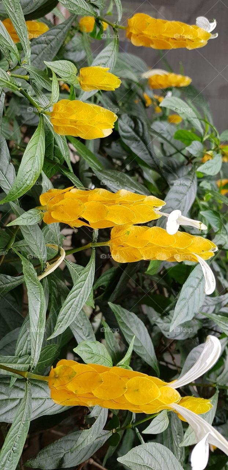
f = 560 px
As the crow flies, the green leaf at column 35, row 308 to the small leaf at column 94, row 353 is 7 cm.
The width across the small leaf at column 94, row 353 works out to 2 cm.
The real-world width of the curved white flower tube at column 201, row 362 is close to 1 cm.
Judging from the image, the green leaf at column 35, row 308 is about 7 cm long.
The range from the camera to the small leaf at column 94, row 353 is 40 cm.
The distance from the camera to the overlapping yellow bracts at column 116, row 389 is 38 cm.
